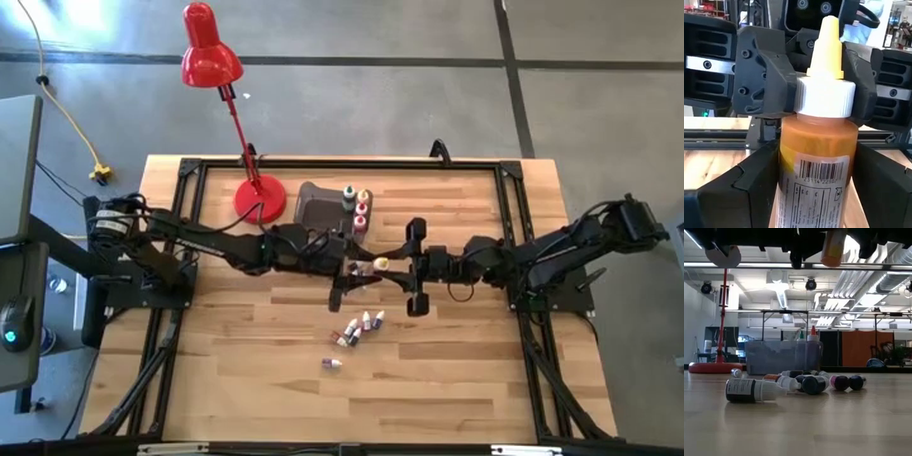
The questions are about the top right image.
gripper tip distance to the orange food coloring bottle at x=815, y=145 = 1.1 in
